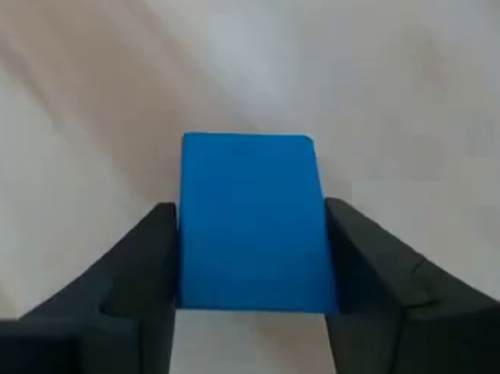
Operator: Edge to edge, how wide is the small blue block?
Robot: Around 2.8 cm
